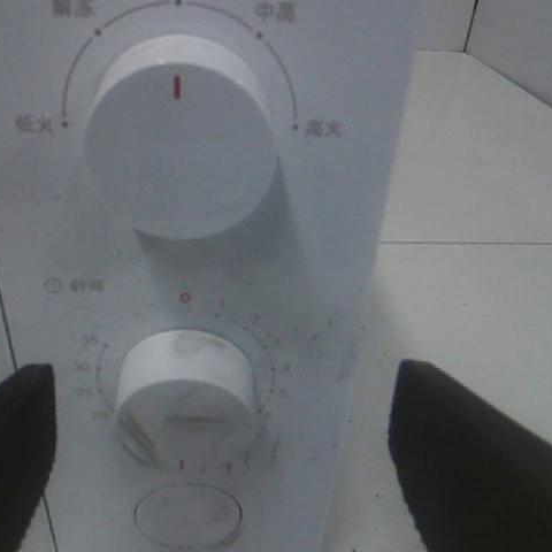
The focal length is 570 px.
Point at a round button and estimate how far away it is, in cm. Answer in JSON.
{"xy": [191, 519], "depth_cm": 19.5}
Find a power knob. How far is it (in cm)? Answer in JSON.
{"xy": [179, 138], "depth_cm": 10.7}
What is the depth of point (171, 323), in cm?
15.0
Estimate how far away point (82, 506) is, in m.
0.19
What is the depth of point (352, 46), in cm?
11.6
